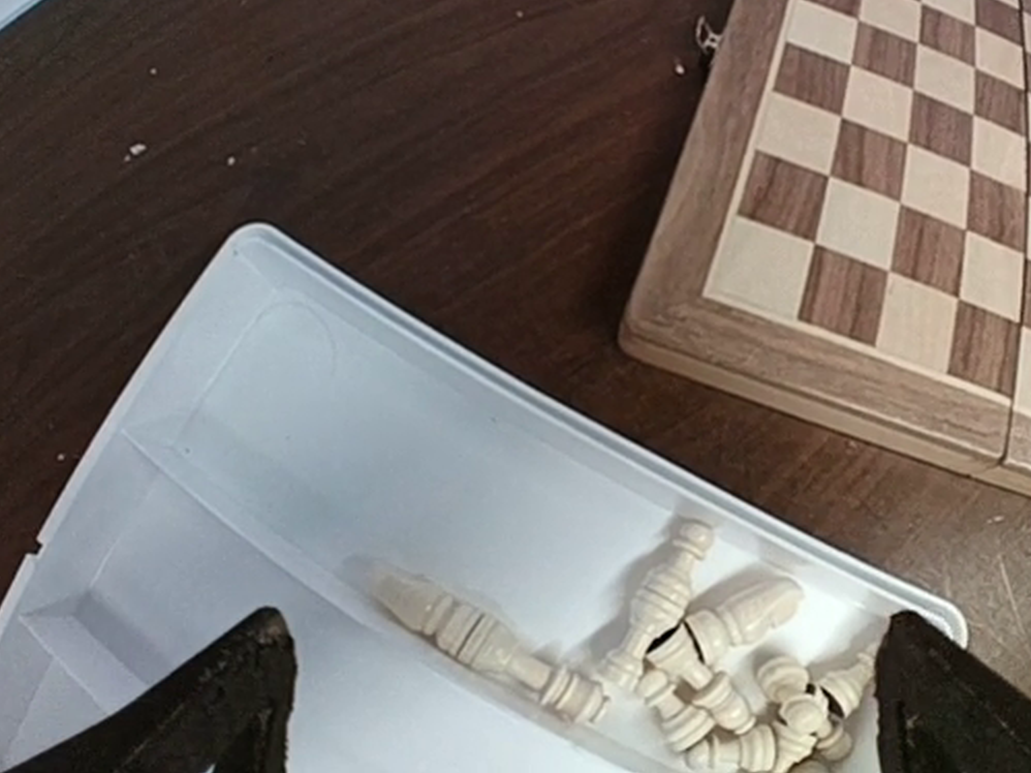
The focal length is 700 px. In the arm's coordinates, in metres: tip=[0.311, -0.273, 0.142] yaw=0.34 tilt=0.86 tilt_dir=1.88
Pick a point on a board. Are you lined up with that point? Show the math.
Board: pixel (922, 249)
Where the gripper would land if lowered straight down: (573, 627)
Offset right in the image ≈ 0.128 m
Offset up in the image ≈ 0.125 m
Image right, in the arm's axes = (cos(yaw), sin(yaw)) = (cos(0.34), sin(0.34)) = (0.943, 0.333)
Image up, in the arm's axes = (-sin(yaw), cos(yaw)) = (-0.333, 0.943)
Move = offset right × image right + offset up × image up = 0.128 × (0.943, 0.333) + 0.125 × (-0.333, 0.943) = (0.079, 0.160) m
Goal = tip + move = (0.311, -0.273) + (0.079, 0.160) = (0.390, -0.113) m
Length of the move = √(0.079² + 0.160²) = 0.178 m
Lined up (within 0.02 m)? 0.178 ≥ 0.02, so no
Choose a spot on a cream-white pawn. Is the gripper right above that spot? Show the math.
Cream-white pawn: pixel (472, 635)
Where the gripper would land if lowered straight down: (573, 627)
Offset right in the image ≈ -0.032 m
Offset up in the image ≈ -0.004 m
Image right, in the arm's axes = (cos(yaw), sin(yaw)) = (cos(0.34), sin(0.34)) = (0.943, 0.333)
Image up, in the arm's axes = (-sin(yaw), cos(yaw)) = (-0.333, 0.943)
Move = offset right × image right + offset up × image up = -0.032 × (0.943, 0.333) + (-0.004) × (-0.333, 0.943) = (-0.029, -0.014) m
Goal = tip + move = (0.311, -0.273) + (-0.029, -0.014) = (0.282, -0.287) m
Length of the move = √((-0.029)² + (-0.014)²) = 0.032 m
Lined up (within 0.02 m)? 0.032 ≥ 0.02, so no
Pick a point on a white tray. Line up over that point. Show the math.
White tray: pixel (298, 435)
Where the gripper would land if lowered straight down: (573, 627)
Offset right in the image ≈ -0.097 m
Offset up in the image ≈ 0.061 m
Image right, in the arm's axes = (cos(yaw), sin(yaw)) = (cos(0.34), sin(0.34)) = (0.943, 0.333)
Image up, in the arm's axes = (-sin(yaw), cos(yaw)) = (-0.333, 0.943)
Move = offset right × image right + offset up × image up = -0.097 × (0.943, 0.333) + 0.061 × (-0.333, 0.943) = (-0.112, 0.025) m
Goal = tip + move = (0.311, -0.273) + (-0.112, 0.025) = (0.199, -0.248) m
Length of the move = √((-0.112)² + 0.025²) = 0.115 m
Already lined up (within 0.02 m)? 0.115 ≥ 0.02, so no
